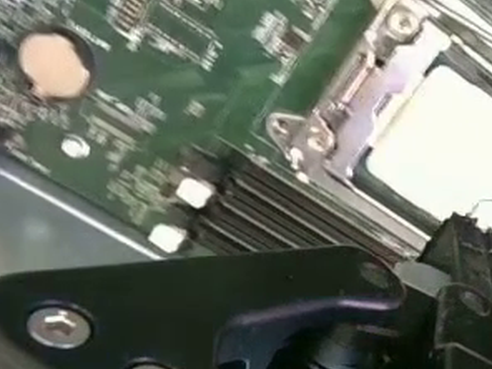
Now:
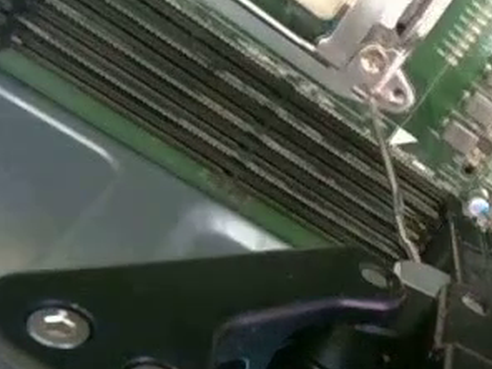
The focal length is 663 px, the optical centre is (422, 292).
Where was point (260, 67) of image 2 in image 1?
[388, 249]
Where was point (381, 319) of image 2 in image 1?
on the gripper
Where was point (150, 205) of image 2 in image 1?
hidden
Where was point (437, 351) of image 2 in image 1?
on the gripper
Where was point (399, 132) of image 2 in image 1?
out of view
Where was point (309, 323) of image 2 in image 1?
on the gripper
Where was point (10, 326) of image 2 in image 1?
on the gripper
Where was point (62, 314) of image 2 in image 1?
on the gripper
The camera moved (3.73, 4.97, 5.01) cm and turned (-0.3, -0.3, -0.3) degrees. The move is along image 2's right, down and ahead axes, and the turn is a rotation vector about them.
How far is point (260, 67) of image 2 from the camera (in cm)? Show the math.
In image 1: (388, 249)
Lens distortion: small
With the camera's turn undone = (388, 249) rotated by (0.3, 0.3, 0.3) degrees = (392, 245)
Shift in y = 245 − 67 = 178 px
Pixels from centre = 245 − 292 = -47 px
Depth = (focal length × move down − pixels from centre × move ahead) / shift = (663 × 4.97 − (-47) × 5.01) / 178 = (3295.11 − (-235.47)) / 178 = 3530.58 / 178 = 19.8 cm
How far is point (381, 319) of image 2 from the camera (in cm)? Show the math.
In image 1: it moves with the camera, so can't triangulate
Depth ≈ 10.8 cm
